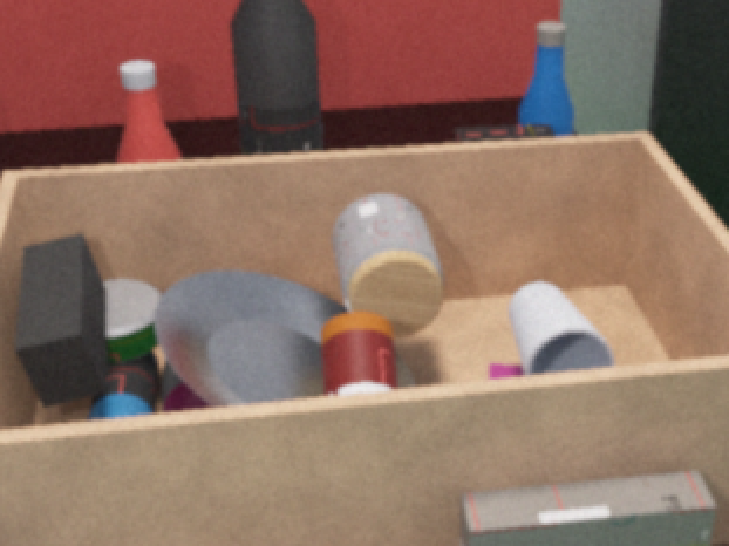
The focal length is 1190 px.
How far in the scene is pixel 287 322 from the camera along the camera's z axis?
3.289 ft

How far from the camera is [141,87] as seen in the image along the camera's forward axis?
45.25 inches

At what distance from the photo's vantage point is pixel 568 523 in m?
0.801

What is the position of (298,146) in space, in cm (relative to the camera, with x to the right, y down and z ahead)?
(-6.6, -13.4, 128.5)

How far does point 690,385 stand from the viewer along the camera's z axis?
31.95 inches

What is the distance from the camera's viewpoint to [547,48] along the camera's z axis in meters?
1.245

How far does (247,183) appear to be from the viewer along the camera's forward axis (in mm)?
1122

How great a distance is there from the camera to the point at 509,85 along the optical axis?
168.3 centimetres

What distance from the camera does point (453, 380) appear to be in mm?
1091

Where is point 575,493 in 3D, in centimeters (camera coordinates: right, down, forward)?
(14.9, 15.5, 82.3)

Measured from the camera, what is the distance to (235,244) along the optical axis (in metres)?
1.152
